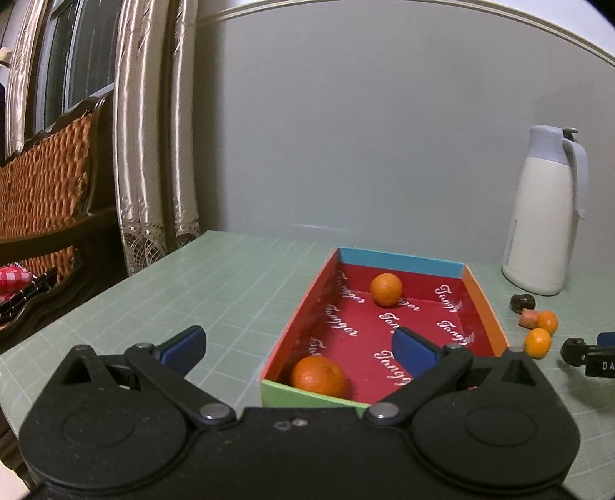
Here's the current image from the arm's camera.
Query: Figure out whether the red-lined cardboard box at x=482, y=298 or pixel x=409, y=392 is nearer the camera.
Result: pixel x=409, y=392
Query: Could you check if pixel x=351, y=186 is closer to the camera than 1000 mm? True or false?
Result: true
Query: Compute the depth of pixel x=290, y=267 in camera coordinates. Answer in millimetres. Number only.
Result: 437
